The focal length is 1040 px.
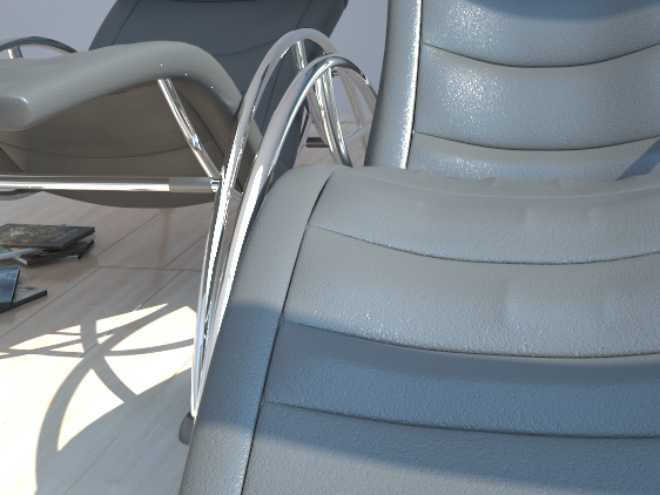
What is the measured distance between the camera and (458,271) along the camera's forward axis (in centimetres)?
129

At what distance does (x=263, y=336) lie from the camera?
120 cm

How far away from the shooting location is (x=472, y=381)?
1127mm

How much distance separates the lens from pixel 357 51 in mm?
4945

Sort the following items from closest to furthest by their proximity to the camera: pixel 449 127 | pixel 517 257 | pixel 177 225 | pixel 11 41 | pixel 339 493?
pixel 339 493 < pixel 517 257 < pixel 449 127 < pixel 11 41 < pixel 177 225

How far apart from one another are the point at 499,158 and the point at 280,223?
833mm

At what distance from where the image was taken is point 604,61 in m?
2.13

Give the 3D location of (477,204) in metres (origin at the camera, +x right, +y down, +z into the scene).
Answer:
(0.20, -0.06, 1.42)

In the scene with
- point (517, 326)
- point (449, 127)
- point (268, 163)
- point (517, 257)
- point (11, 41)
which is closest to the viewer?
point (517, 326)

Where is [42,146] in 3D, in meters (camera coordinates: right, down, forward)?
(-0.64, -0.23, 2.31)

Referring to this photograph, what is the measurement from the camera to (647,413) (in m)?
1.06

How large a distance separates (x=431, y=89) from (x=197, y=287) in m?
0.93

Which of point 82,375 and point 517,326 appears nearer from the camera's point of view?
point 517,326

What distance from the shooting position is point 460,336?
1205mm

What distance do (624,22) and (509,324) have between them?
3.74 feet

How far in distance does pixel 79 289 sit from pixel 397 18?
45.8 inches

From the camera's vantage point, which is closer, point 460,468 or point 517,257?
point 460,468

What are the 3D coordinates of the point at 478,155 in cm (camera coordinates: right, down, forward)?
(30, -19, 209)

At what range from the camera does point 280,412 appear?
44.0 inches

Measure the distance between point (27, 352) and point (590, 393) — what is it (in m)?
1.59

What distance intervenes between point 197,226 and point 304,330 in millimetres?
2163

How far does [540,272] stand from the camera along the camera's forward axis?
1.27m

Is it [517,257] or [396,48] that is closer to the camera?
[517,257]
